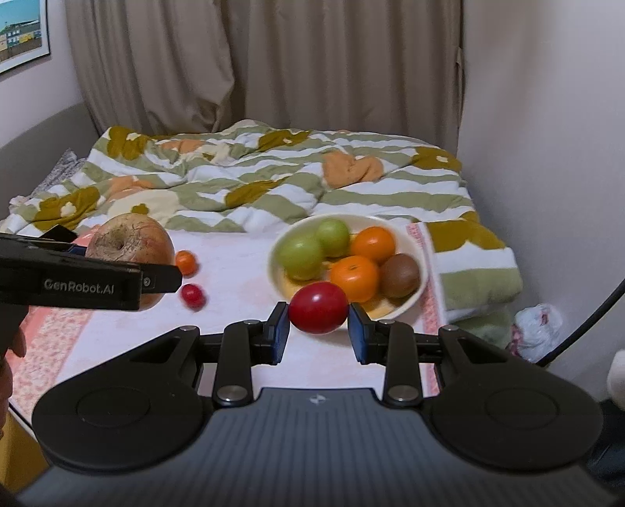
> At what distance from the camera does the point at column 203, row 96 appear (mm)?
The camera is 1252 mm from the point at column 203, row 96.
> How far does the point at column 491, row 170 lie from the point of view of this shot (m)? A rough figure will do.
Approximately 0.94 m.
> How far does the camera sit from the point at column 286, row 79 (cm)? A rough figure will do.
It's roughly 131 cm from the lens.
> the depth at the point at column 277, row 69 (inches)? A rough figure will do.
That's 50 in.
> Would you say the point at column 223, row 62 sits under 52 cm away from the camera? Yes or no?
no
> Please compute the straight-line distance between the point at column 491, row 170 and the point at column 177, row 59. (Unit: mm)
About 1529 mm apart.
